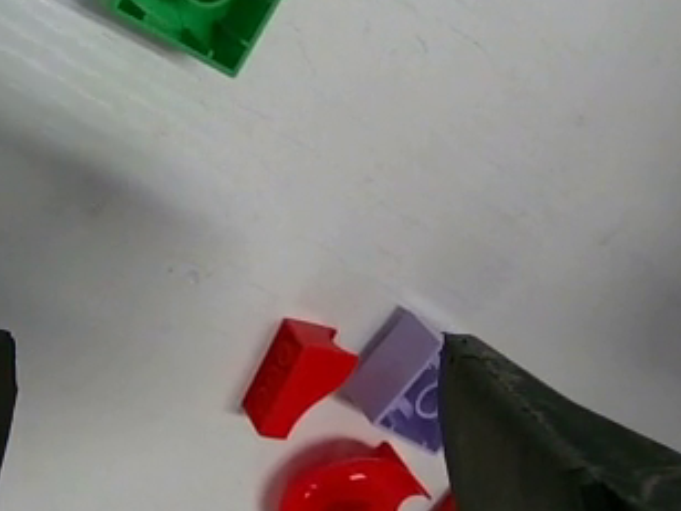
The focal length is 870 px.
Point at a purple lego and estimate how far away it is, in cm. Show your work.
Location: (390, 388)
Endpoints: (386, 427), (438, 332)
Apparent size = √((438 - 386)² + (427 - 332)²) = 108 px
Actual size ≈ 3.3 cm
Depth = focal length × actual size / apparent size = 870 × 3.3 / 108 = 26.6 cm
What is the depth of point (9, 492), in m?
0.246
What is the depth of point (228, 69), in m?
0.185
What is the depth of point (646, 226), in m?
0.292
